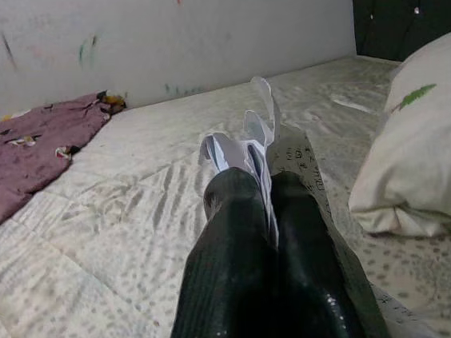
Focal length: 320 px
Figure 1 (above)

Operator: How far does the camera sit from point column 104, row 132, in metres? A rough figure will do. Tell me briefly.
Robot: The depth of point column 104, row 132 is 1.15 metres.
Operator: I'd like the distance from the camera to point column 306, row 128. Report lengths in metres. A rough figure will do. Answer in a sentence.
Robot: In camera coordinates, point column 306, row 128 has a depth of 0.73 metres.
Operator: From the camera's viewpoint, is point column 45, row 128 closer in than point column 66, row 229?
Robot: No
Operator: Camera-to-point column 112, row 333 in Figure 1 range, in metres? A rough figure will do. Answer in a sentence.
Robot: The camera is separated from point column 112, row 333 in Figure 1 by 0.33 metres.
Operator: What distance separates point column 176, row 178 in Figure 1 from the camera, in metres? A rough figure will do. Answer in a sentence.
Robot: The z-distance from the camera to point column 176, row 178 in Figure 1 is 0.65 metres.
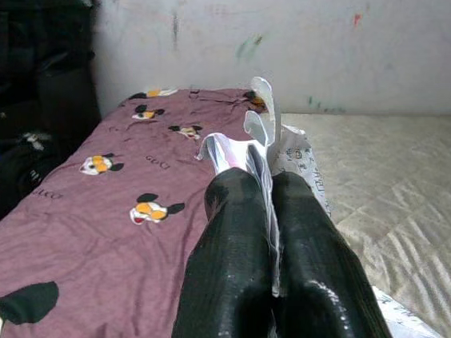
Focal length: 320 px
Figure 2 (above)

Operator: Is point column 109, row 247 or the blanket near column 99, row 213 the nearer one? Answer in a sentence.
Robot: In this photo, of point column 109, row 247 and the blanket near column 99, row 213, the one closer to the camera is point column 109, row 247.
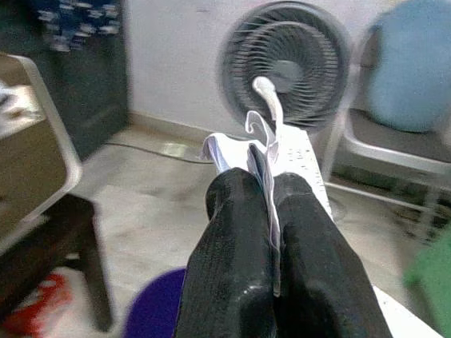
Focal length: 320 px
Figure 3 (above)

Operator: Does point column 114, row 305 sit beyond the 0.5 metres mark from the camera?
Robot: Yes
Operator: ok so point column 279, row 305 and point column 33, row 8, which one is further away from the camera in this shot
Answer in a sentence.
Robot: Checking point column 279, row 305 against point column 33, row 8, the farther from the camera turns out to be point column 33, row 8.
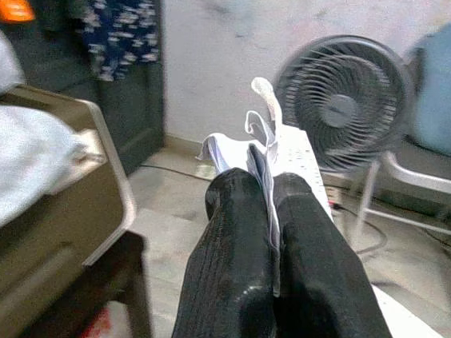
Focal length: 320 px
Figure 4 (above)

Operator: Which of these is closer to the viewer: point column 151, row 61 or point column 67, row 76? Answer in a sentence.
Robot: Out of point column 151, row 61 and point column 67, row 76, closest to the camera is point column 67, row 76.
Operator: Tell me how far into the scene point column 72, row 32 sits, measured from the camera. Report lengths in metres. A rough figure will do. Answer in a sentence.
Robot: The distance between the camera and point column 72, row 32 comes out to 0.98 metres.
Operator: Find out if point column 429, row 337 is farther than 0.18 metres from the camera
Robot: No
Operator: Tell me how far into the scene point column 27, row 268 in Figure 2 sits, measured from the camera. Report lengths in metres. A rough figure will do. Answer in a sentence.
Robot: Looking through the camera, point column 27, row 268 in Figure 2 is about 0.65 metres away.
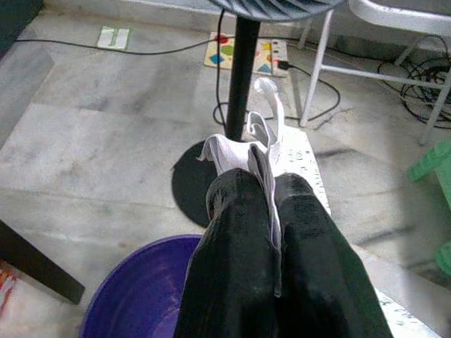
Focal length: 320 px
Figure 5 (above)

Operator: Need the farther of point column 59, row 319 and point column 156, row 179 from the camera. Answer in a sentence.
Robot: Between point column 59, row 319 and point column 156, row 179, the one lying at greater depth is point column 156, row 179.
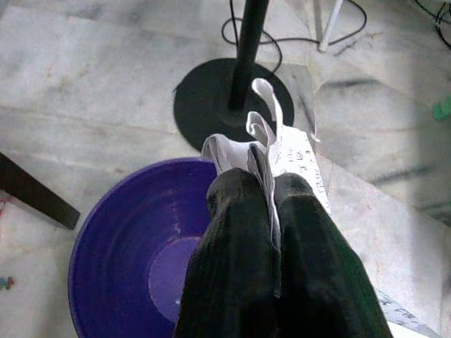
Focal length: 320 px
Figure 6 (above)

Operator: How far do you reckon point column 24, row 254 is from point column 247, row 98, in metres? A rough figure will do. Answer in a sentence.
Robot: The vector from point column 24, row 254 to point column 247, row 98 has a length of 0.57 metres.
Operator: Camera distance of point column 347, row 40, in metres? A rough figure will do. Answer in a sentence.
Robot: The distance between the lens and point column 347, row 40 is 0.91 metres.
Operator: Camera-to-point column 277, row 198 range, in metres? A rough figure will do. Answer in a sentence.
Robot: The distance between the camera and point column 277, row 198 comes out to 0.07 metres.
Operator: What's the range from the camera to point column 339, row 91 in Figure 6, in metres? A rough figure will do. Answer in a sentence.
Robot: Point column 339, row 91 in Figure 6 has a depth from the camera of 0.84 metres.
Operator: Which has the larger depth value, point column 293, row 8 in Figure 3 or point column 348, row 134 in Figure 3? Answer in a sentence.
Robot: Depth comparison of point column 293, row 8 in Figure 3 and point column 348, row 134 in Figure 3: the farther is point column 348, row 134 in Figure 3.
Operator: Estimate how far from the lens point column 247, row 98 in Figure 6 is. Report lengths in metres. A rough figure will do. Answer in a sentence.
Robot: The camera is separated from point column 247, row 98 in Figure 6 by 0.78 metres.
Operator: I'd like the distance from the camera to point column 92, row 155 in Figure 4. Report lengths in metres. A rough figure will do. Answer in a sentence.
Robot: Point column 92, row 155 in Figure 4 sits 0.45 metres from the camera.
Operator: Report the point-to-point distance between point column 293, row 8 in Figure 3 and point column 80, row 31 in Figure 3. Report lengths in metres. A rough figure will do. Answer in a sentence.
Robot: A string stretched from point column 293, row 8 in Figure 3 to point column 80, row 31 in Figure 3 would measure 0.78 metres.
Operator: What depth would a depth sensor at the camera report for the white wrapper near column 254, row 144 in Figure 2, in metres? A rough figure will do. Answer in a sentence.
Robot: Along the camera's viewing axis, the white wrapper near column 254, row 144 in Figure 2 is 0.10 metres out.
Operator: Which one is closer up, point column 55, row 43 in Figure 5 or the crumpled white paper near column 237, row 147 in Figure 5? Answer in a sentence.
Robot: For point column 55, row 43 in Figure 5 versus the crumpled white paper near column 237, row 147 in Figure 5, closer to the camera is the crumpled white paper near column 237, row 147 in Figure 5.
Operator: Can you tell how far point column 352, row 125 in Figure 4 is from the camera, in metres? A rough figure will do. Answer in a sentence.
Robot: The camera sees point column 352, row 125 in Figure 4 at a depth of 0.61 metres.
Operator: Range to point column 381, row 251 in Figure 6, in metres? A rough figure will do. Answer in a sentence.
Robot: From the look of it, point column 381, row 251 in Figure 6 is 0.71 metres from the camera.
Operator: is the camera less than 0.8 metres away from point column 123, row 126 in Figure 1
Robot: No
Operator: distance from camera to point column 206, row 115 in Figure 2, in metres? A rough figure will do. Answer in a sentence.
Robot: The camera sees point column 206, row 115 in Figure 2 at a depth of 1.29 metres.
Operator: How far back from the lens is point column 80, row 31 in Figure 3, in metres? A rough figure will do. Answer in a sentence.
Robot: The camera sees point column 80, row 31 in Figure 3 at a depth of 1.07 metres.
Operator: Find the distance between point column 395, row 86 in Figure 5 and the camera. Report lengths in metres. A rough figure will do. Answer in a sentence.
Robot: From the look of it, point column 395, row 86 in Figure 5 is 1.14 metres from the camera.
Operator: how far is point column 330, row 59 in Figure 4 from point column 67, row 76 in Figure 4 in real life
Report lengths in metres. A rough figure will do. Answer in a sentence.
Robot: The 3D distance between point column 67, row 76 in Figure 4 and point column 330, row 59 in Figure 4 comes to 0.79 metres.
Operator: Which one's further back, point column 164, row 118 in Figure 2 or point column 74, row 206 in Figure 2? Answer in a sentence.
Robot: Depth comparison of point column 164, row 118 in Figure 2 and point column 74, row 206 in Figure 2: the farther is point column 164, row 118 in Figure 2.
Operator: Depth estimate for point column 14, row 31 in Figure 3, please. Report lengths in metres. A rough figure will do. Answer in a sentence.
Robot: Along the camera's viewing axis, point column 14, row 31 in Figure 3 is 0.95 metres out.
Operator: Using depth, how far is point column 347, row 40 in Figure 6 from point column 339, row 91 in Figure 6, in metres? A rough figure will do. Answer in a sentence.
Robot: Measured in 3D, the distance from point column 347, row 40 in Figure 6 to point column 339, row 91 in Figure 6 is 0.17 metres.
